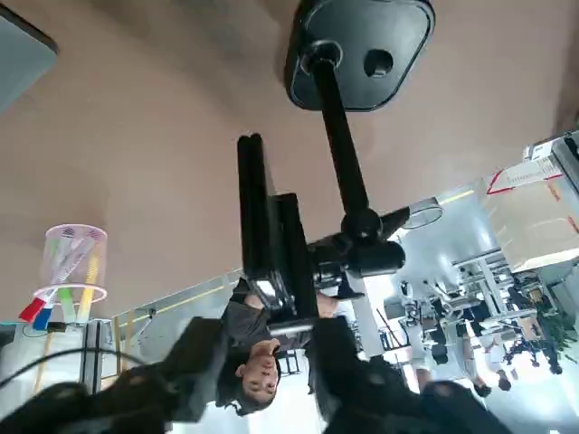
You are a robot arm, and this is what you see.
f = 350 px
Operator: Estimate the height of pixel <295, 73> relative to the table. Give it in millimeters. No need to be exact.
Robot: It's 17 millimetres up.
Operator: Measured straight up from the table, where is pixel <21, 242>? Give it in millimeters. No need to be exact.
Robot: Its height is 0 millimetres.
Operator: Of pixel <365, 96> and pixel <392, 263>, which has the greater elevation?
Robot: Pixel <392, 263> is higher.
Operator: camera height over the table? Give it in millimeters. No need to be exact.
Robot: The camera is at 277 millimetres.
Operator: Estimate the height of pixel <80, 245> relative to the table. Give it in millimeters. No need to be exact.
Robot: It's 32 millimetres up.
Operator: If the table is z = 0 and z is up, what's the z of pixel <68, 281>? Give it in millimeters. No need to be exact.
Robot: Its height is 88 millimetres.
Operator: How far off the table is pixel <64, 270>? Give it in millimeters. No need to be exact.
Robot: It's 70 millimetres up.
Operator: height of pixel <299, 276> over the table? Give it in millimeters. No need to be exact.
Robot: It's 218 millimetres up.
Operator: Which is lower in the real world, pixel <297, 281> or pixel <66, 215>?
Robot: It's pixel <66, 215>.
